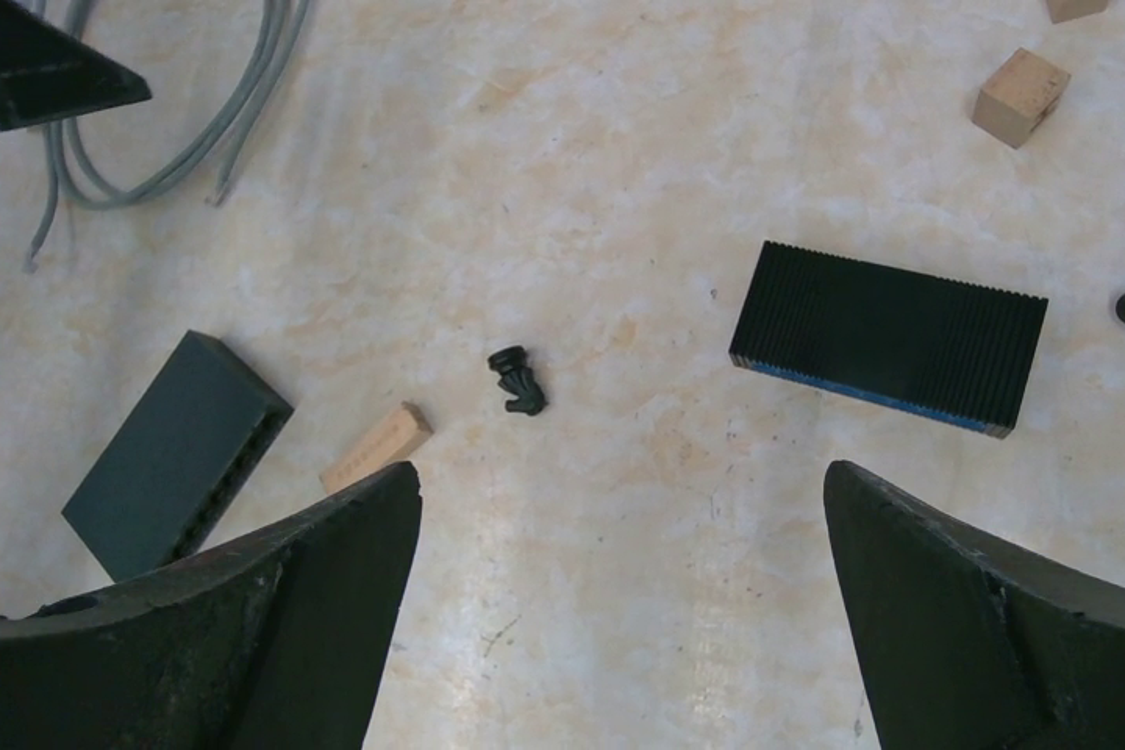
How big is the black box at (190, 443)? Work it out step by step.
Real span ≈ 16.5 cm
Opposite edges: (103, 566), (245, 366)
Apparent span = √((245 - 103)² + (566 - 366)²) = 245 px
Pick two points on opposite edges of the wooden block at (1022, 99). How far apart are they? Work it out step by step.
Real span ≈ 3.4 cm
Opposite edges: (989, 78), (1048, 115)
Apparent span = √((1048 - 989)² + (115 - 78)²) = 70 px
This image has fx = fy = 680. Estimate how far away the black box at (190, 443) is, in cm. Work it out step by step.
Depth = focal length × real span / apparent span = 680 × 16.5 / 245 = 45.8 cm
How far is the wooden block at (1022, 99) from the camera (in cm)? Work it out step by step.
Depth = focal length × real span / apparent span = 680 × 3.4 / 70 = 33.0 cm
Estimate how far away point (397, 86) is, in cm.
50.2
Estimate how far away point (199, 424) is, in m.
0.454
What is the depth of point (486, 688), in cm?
38.1
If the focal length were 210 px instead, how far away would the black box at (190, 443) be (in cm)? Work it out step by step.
Depth = focal length × real span / apparent span = 210 × 16.5 / 245 = 14.1 cm
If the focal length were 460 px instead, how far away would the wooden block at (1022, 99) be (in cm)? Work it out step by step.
Depth = focal length × real span / apparent span = 460 × 3.4 / 70 = 22.3 cm
